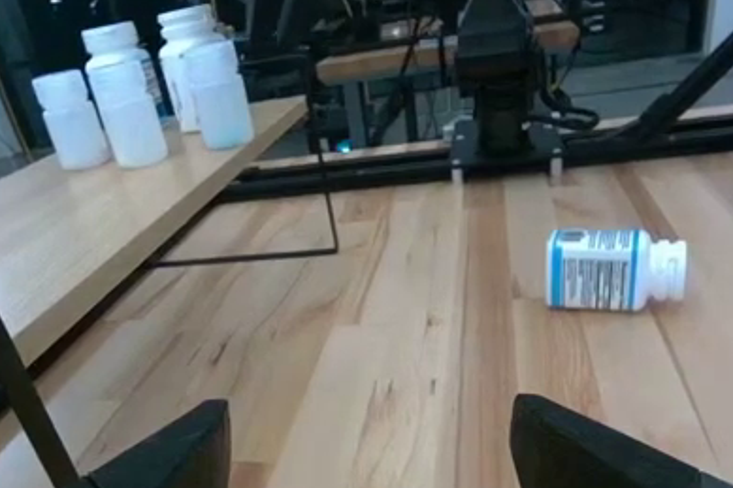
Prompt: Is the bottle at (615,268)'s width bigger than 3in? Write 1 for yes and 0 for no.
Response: 0

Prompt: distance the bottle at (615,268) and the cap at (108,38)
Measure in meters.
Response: 0.355m

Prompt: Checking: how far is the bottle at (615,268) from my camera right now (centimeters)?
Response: 39.3cm

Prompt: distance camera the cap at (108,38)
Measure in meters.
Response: 0.382m

